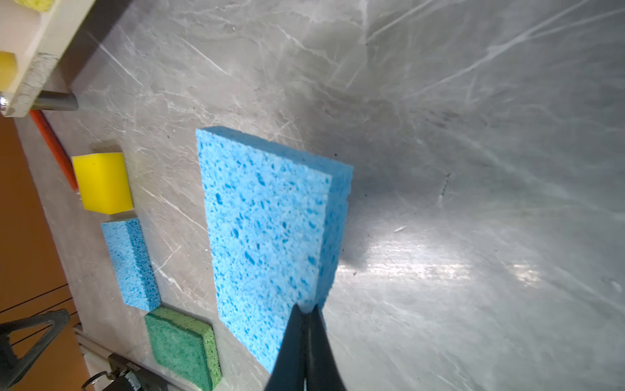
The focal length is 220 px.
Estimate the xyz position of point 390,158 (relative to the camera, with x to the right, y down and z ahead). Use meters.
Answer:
(0.053, -0.018, 0.136)

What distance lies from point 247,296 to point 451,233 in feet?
0.389

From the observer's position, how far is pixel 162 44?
21.2cm

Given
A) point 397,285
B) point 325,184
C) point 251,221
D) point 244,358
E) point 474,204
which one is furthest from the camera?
point 244,358

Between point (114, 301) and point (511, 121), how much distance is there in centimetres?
57.8

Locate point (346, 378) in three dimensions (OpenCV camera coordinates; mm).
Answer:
(35, 149, 184)

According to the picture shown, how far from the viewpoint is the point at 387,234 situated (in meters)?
0.146

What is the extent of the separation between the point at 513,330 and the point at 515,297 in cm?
1.9

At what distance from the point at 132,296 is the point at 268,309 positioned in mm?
329

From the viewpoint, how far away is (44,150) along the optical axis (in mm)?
420

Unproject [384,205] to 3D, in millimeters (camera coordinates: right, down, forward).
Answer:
(52, 10, 143)

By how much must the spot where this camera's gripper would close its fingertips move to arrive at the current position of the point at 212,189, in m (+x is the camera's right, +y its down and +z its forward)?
(-0.043, -0.050, 0.010)

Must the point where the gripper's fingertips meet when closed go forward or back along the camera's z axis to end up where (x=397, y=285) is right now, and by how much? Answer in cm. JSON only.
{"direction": "forward", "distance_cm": 5.5}

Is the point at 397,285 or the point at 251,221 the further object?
the point at 397,285

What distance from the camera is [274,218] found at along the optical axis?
0.266ft

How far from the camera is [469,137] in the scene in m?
0.116

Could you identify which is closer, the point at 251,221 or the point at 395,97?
the point at 251,221

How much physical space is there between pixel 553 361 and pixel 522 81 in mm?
138

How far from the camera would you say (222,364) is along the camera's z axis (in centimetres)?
26.9

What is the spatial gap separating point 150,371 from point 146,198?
1.022 ft

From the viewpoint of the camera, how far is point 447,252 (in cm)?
13.1

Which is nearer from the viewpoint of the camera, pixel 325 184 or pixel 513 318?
pixel 325 184

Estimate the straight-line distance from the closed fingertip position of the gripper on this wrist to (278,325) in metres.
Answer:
0.014

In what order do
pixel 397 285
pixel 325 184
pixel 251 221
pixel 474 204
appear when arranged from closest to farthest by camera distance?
pixel 325 184, pixel 251 221, pixel 474 204, pixel 397 285

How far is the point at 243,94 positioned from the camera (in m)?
0.179

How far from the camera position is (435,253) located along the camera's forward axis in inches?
5.29

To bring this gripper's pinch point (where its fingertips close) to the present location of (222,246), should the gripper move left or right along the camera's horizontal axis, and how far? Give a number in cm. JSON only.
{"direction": "left", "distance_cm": 4.1}
